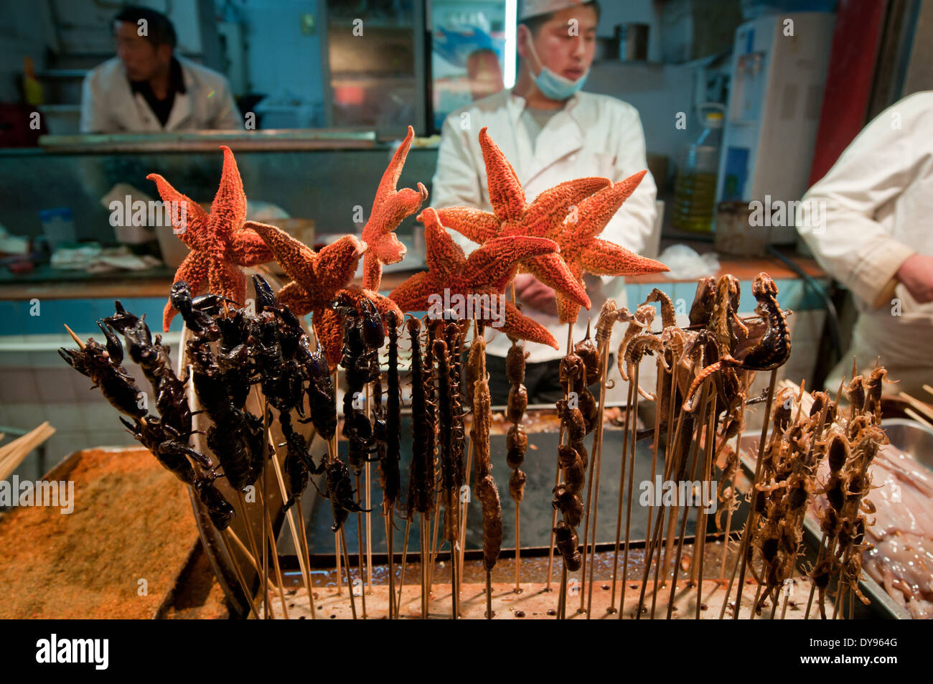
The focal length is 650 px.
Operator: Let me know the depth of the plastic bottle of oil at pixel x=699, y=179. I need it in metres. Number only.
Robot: 1.60
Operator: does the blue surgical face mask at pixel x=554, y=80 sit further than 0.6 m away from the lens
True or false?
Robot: True.
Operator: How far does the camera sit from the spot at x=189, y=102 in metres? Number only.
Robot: 1.39
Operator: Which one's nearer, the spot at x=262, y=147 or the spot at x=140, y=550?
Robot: spot at x=140, y=550
